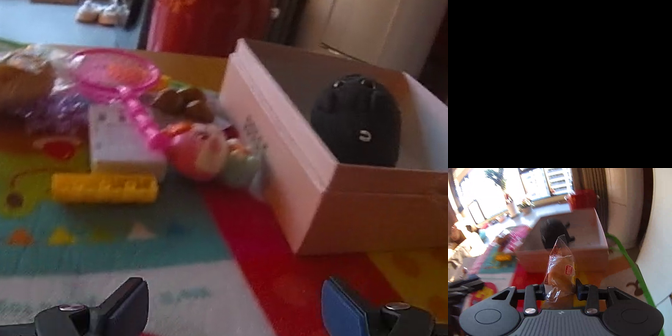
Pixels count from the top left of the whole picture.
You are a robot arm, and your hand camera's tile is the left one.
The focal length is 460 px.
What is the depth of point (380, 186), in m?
0.26
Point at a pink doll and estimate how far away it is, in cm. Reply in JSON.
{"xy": [202, 150], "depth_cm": 29.0}
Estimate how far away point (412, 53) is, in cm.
104.1
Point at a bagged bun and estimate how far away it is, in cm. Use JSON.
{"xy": [13, 83], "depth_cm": 29.6}
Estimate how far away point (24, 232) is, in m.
0.23
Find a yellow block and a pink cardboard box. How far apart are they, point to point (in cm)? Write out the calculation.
Yellow block: at (104, 188), depth: about 26.4 cm
Pink cardboard box: at (293, 150), depth: about 28.7 cm
Offset in the image plane: about 11.6 cm
Depth offset = 28.7 - 26.4 = 2.3 cm
Total distance = sqrt(offset in the image plane^2 + depth offset^2) = sqrt(11.6^2 + 2.3^2) = 11.8 cm
